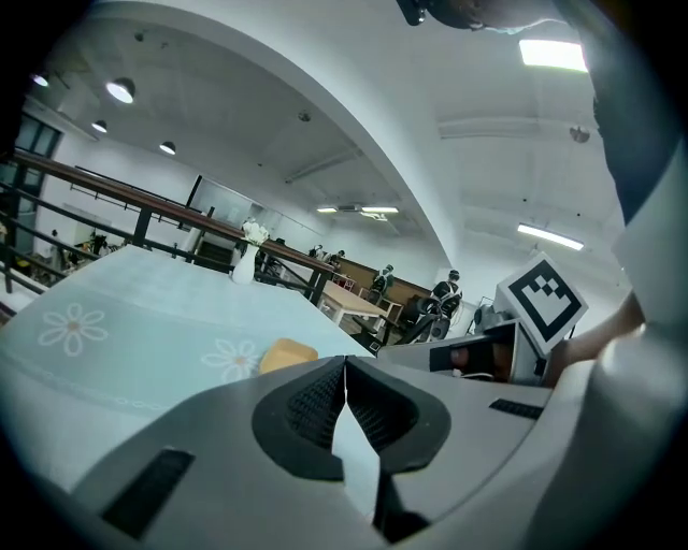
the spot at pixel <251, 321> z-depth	48 centimeters
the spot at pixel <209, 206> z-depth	453 centimeters
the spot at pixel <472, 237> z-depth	355 centimeters
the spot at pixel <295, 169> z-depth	465 centimeters
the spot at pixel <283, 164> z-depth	456 centimeters
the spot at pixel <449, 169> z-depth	214 centimeters
